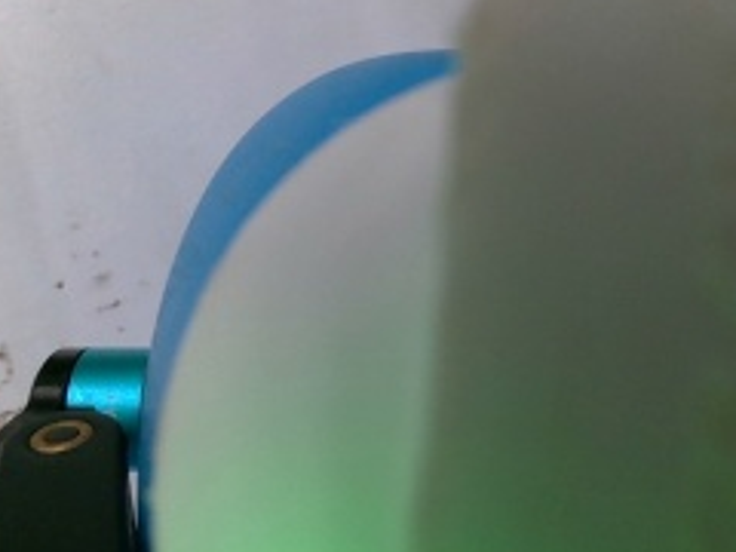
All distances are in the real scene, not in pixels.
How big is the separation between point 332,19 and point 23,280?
15.2 cm

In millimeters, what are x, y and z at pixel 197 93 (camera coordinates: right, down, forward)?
(-65, -69, 255)

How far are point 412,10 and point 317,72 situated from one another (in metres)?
0.05

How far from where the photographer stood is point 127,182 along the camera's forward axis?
0.25 metres

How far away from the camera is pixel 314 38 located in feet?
0.86

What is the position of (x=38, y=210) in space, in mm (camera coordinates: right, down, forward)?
(-121, -24, 243)

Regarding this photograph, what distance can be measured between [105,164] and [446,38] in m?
0.14

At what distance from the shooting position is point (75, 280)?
238mm

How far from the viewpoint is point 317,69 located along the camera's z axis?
10.23 inches

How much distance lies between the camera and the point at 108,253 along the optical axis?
0.24m

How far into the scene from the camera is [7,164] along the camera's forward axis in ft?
0.81

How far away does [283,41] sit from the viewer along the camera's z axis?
26.1 cm

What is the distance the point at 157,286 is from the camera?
0.783 feet

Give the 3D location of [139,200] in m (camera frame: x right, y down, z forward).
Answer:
(-0.084, -0.028, 0.245)

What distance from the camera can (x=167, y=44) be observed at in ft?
0.85

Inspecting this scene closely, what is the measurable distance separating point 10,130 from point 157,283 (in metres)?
0.08
